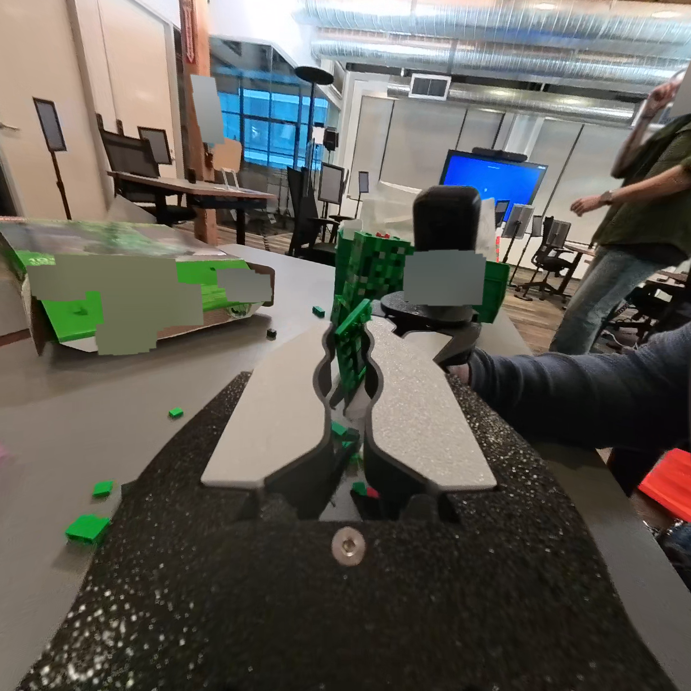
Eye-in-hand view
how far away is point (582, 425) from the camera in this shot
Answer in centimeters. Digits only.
28.5

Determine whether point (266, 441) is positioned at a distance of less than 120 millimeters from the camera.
yes

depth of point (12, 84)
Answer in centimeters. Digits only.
256.9

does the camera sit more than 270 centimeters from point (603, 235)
no

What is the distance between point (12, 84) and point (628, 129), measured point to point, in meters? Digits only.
7.725

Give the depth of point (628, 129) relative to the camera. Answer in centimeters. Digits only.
454.2

